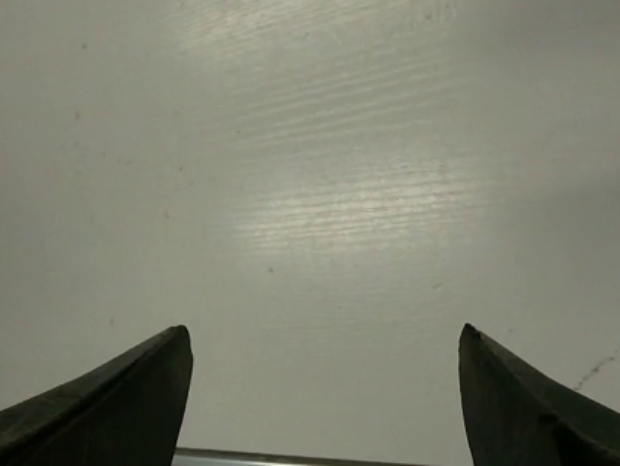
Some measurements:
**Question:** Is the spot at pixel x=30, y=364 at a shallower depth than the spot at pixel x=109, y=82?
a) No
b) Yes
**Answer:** a

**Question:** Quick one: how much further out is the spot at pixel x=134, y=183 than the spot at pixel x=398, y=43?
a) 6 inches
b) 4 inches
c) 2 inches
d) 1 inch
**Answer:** b

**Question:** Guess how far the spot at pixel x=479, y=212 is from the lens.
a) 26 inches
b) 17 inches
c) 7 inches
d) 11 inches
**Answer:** d

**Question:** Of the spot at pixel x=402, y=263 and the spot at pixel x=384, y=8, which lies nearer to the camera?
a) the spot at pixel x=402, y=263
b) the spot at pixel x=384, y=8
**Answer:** b

